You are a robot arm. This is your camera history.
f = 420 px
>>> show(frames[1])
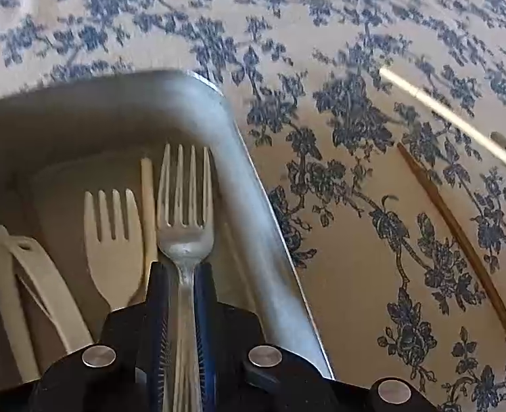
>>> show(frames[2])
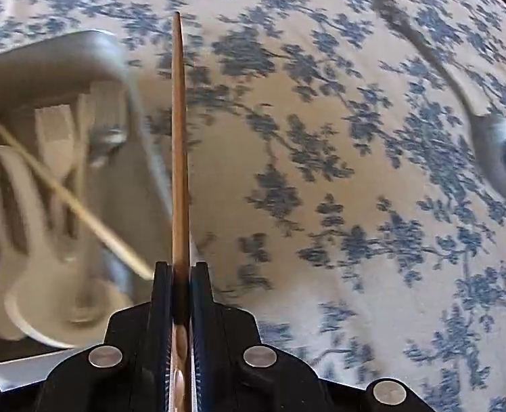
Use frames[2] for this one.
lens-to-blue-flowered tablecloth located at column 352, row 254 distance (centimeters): 24
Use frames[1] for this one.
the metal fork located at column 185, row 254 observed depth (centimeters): 18
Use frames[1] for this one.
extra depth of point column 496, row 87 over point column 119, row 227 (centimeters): 14
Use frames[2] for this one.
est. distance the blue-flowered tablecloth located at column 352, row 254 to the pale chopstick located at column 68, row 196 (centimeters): 17
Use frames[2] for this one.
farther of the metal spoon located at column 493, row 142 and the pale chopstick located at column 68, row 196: pale chopstick
